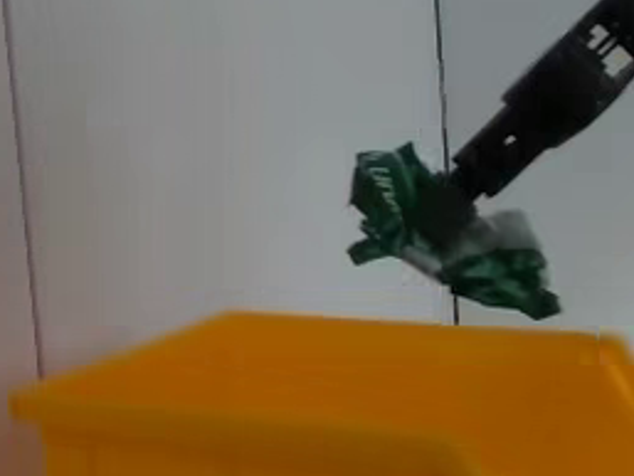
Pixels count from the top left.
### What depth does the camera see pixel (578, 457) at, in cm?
57.1 cm.

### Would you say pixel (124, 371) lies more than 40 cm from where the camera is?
Yes.

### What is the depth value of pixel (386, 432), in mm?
467 mm.

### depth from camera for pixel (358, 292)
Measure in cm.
86.4 cm.

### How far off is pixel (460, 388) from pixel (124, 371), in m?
0.131 m.

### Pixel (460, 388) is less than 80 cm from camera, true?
Yes.

